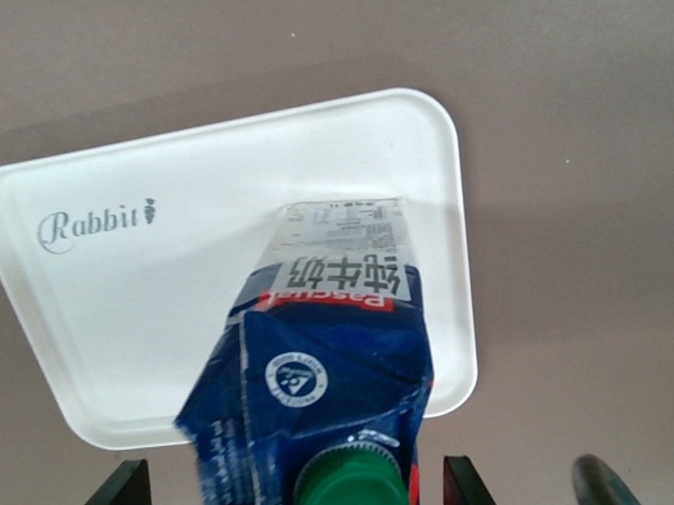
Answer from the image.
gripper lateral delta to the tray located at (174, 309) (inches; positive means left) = 4
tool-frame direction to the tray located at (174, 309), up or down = up
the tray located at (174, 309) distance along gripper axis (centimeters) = 18
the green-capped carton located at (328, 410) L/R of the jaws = right
